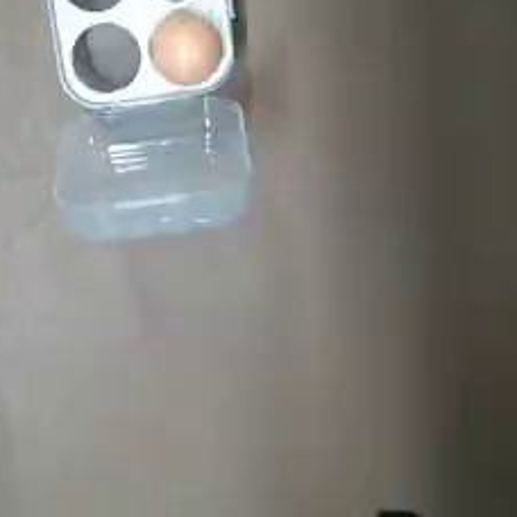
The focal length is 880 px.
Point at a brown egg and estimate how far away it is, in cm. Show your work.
Location: (189, 51)
Endpoints: (160, 22), (212, 73)
Size in pixels = √((212 − 160)² + (73 − 22)²) = 73 px
True size ≈ 4.0 cm
Distance = focal length × true size ÷ size in pixels = 880 × 4.0 ÷ 73 = 48.2 cm
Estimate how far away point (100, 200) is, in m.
0.431
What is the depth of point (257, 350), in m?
0.584
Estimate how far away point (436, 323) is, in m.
0.575
